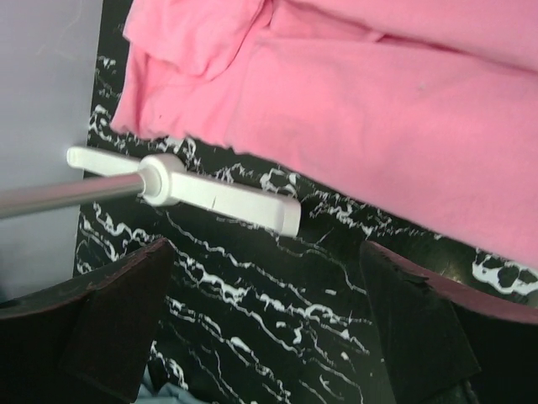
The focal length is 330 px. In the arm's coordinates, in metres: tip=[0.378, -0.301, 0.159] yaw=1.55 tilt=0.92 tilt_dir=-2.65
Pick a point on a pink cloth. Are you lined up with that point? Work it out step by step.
Pink cloth: at (400, 103)
Where the gripper would land, going straight down: (362, 215)
Gap right in the image ≈ 0.029 m
Gap up in the image ≈ 0.086 m
Image right, in the arm's axes = (cos(yaw), sin(yaw)) = (cos(1.55), sin(1.55)) = (0.021, 1.000)
Image up, in the arm's axes = (-sin(yaw), cos(yaw)) = (-1.000, 0.021)
Move = gap right × image right + gap up × image up = 0.029 × (0.021, 1.000) + 0.086 × (-1.000, 0.021) = (-0.085, 0.031) m
Goal = tip + move = (0.378, -0.301) + (-0.085, 0.031) = (0.293, -0.270) m
Distance to move = √((-0.085)² + 0.031²) = 0.090 m
Lined up (within 0.02 m)? 0.090 ≥ 0.02, so no
